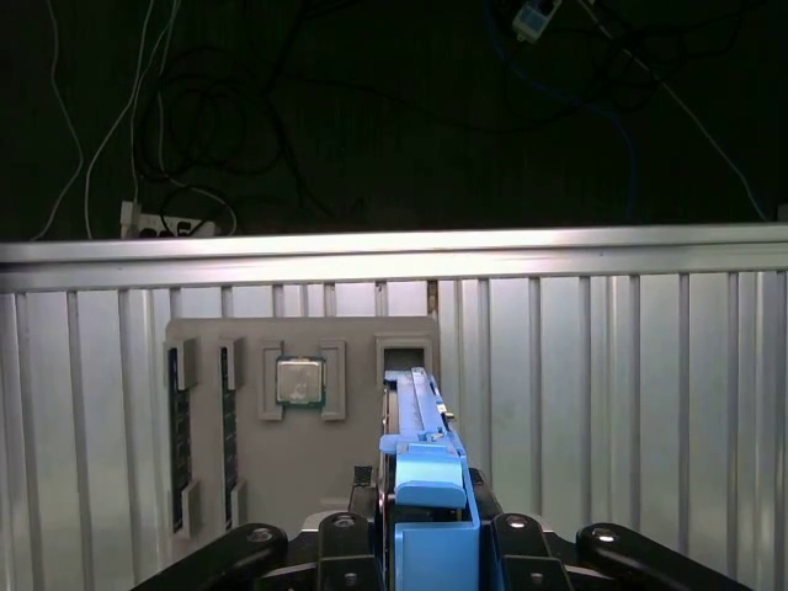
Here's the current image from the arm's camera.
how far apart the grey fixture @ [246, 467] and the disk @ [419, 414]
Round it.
Approximately 10 inches.
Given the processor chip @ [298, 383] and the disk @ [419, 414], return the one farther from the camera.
The processor chip.
